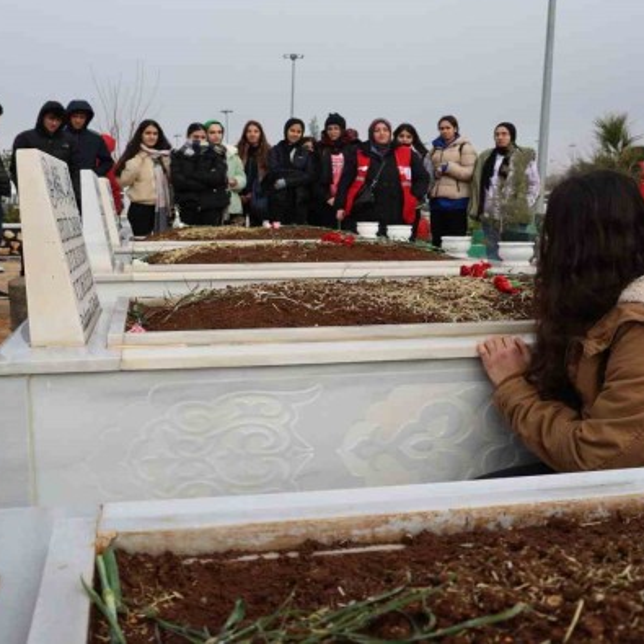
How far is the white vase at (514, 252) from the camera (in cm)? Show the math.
Opposite edges: (498, 254), (534, 254)
True size ≈ 21.3 cm
Apparent size = 534 − 498 = 36 px
Focal length ≈ 790 px
Distance = focal length × true size / apparent size = 790 × 21.3 / 36 = 467.4 cm
